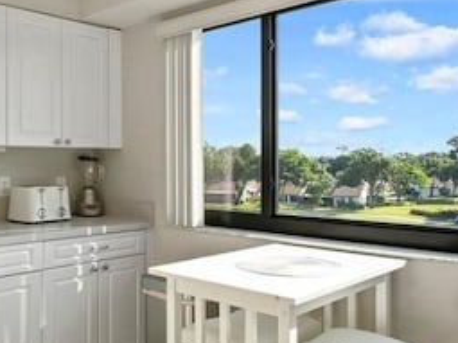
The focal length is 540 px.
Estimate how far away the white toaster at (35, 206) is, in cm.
317.8
